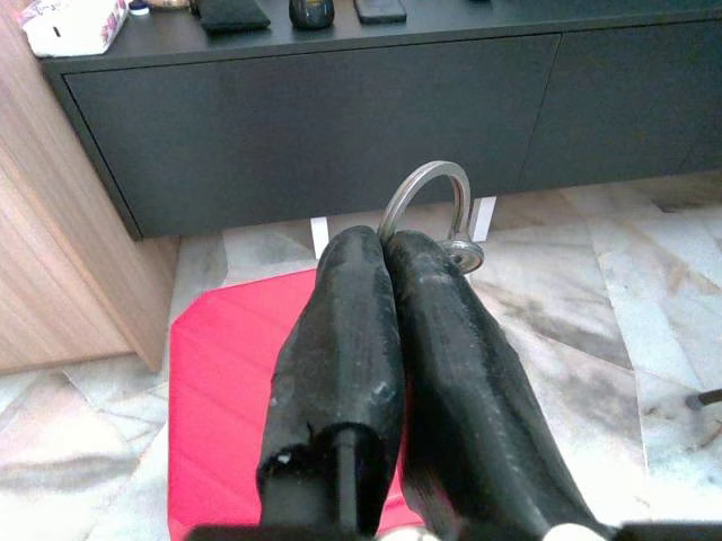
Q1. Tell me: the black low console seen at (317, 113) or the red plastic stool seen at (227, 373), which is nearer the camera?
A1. red plastic stool

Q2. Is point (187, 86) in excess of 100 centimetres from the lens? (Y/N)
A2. N

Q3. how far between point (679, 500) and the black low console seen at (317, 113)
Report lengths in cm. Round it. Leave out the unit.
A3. 81

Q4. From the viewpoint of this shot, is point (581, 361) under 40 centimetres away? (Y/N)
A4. N

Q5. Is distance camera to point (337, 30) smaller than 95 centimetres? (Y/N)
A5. Y

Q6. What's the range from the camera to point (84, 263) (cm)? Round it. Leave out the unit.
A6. 60

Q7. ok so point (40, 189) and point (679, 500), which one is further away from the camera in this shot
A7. point (679, 500)

